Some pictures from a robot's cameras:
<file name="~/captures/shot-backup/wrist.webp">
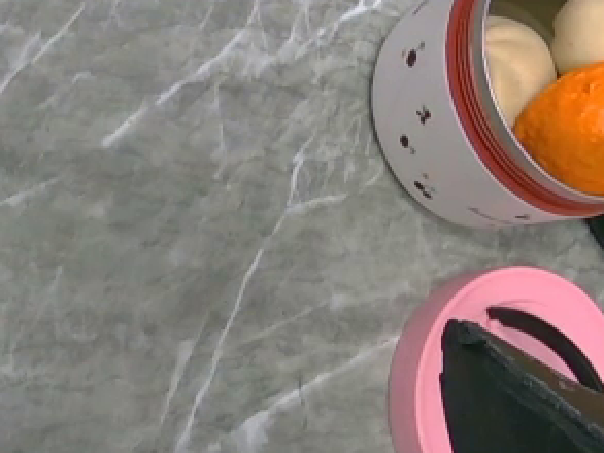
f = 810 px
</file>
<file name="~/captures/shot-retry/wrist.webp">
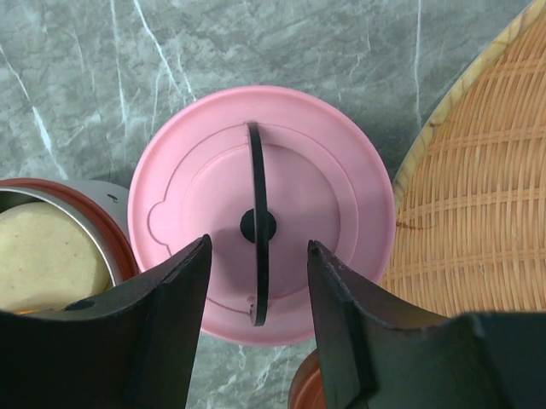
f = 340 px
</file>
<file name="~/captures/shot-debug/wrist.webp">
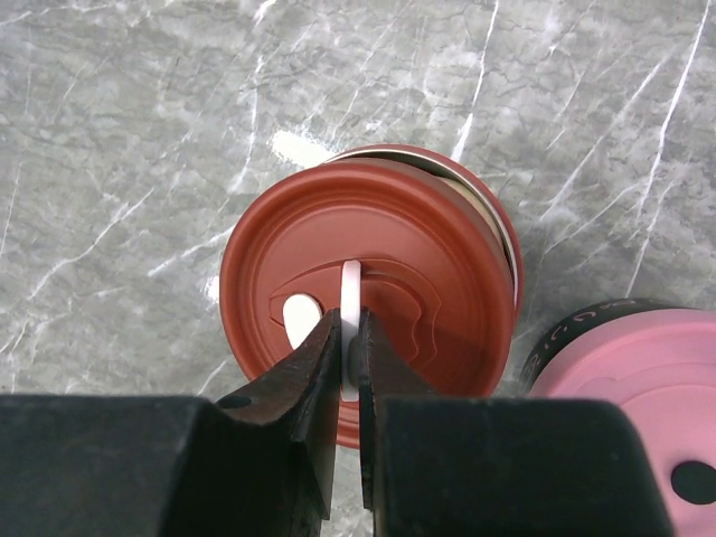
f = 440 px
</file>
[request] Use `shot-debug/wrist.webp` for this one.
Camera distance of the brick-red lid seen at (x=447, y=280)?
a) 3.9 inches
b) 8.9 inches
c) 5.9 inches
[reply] c) 5.9 inches
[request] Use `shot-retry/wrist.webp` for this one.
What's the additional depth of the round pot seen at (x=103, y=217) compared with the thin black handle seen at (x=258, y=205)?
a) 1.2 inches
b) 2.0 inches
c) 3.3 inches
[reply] b) 2.0 inches
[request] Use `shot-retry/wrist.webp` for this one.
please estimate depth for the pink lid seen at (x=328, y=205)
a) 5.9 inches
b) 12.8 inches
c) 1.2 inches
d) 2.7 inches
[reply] a) 5.9 inches
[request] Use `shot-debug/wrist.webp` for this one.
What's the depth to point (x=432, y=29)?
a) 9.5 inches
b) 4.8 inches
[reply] a) 9.5 inches
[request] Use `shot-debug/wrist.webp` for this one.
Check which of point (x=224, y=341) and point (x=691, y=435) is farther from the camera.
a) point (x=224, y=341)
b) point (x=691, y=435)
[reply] a) point (x=224, y=341)
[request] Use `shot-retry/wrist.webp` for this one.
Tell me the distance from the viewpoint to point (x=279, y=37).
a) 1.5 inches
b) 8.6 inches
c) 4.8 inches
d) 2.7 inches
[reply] b) 8.6 inches
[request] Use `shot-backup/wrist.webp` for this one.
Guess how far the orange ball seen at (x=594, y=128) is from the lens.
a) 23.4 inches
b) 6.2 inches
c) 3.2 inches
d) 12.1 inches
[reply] d) 12.1 inches
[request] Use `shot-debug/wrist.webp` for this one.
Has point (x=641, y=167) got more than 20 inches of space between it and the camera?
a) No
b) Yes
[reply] a) No
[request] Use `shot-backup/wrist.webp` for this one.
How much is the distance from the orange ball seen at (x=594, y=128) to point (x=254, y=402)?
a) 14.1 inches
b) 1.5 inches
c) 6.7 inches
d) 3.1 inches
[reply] c) 6.7 inches
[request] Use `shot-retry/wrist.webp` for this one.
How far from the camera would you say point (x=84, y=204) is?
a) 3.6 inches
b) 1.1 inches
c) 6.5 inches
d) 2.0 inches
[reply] c) 6.5 inches
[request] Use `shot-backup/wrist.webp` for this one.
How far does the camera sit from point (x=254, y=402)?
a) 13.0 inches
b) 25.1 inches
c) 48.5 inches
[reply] a) 13.0 inches
